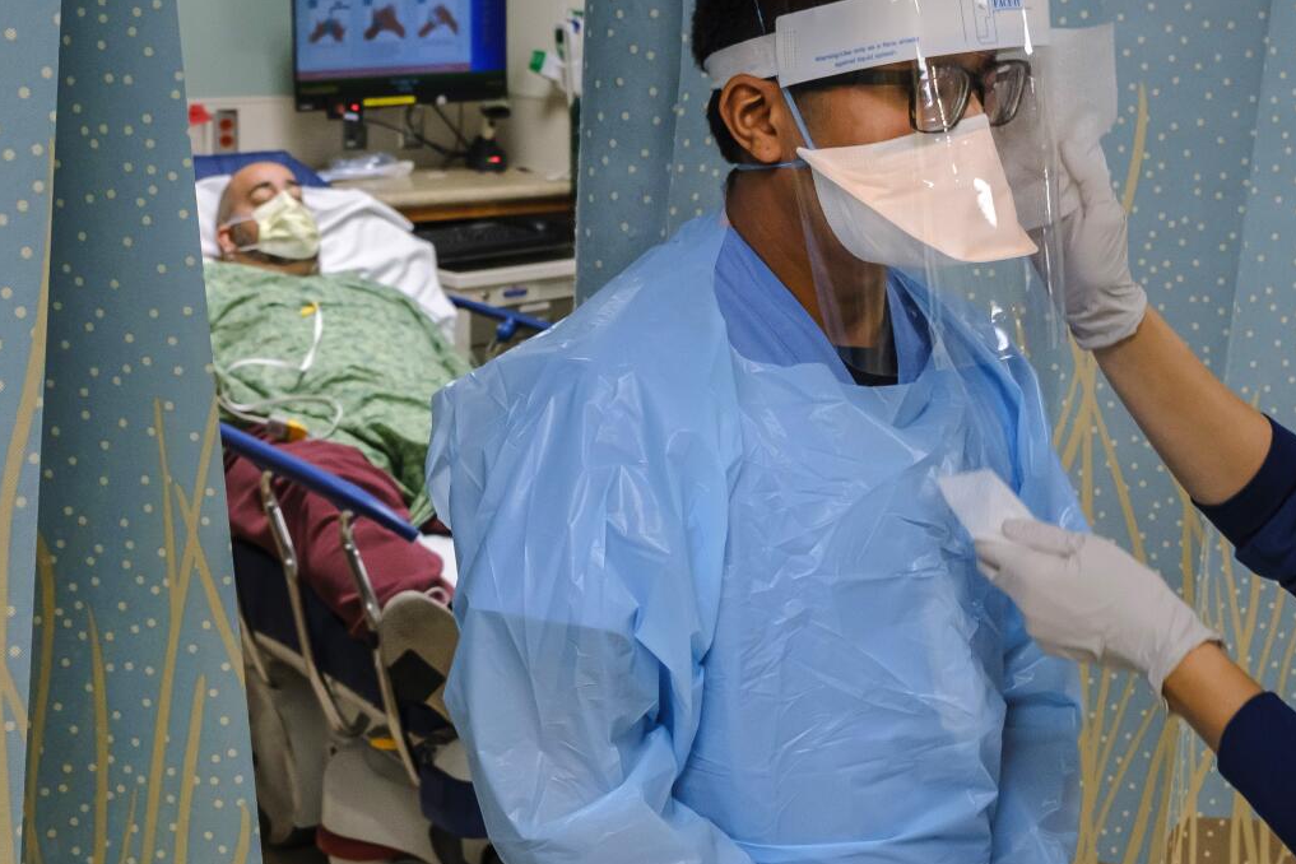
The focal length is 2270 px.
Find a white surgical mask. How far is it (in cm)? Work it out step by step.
Position in the image: (919, 199)
Edge pixels: (814, 186), (1013, 209)
Apparent size = sqrt((1013 - 814)^2 + (209 - 186)^2) = 200 px
Real size ≈ 11.9 cm
Depth = focal length * real size / apparent size = 2270 * 11.9 / 200 = 135.1 cm
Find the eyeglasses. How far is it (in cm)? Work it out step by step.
Position in the image: (950, 89)
Edge pixels: (812, 84), (1029, 92)
Apparent size = sqrt((1029 - 812)^2 + (92 - 84)^2) = 217 px
Real size ≈ 12.9 cm
Depth = focal length * real size / apparent size = 2270 * 12.9 / 217 = 134.9 cm
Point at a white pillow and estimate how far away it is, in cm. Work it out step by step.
Position in the image: (353, 242)
Edge pixels: (193, 184), (455, 309)
Apparent size = sqrt((455 - 193)^2 + (309 - 184)^2) = 290 px
Real size ≈ 50.7 cm
Depth = focal length * real size / apparent size = 2270 * 50.7 / 290 = 396.9 cm
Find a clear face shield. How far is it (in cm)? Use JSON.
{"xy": [909, 163], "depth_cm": 135.4}
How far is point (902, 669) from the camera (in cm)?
135.5
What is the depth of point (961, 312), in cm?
140.5
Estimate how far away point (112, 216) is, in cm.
126.9
